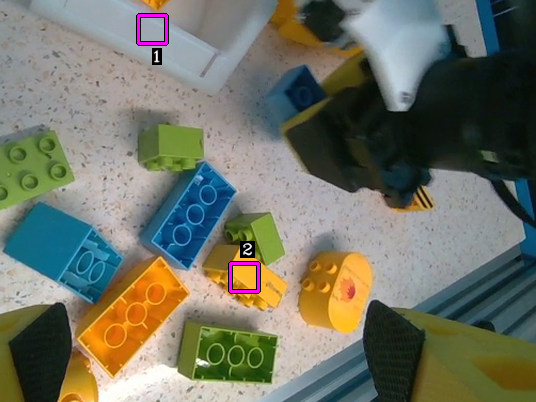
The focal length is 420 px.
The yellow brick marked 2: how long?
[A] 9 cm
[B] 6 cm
[B]
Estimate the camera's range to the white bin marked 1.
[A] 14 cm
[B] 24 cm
[B]
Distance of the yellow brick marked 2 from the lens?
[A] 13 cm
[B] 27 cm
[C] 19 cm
[B]
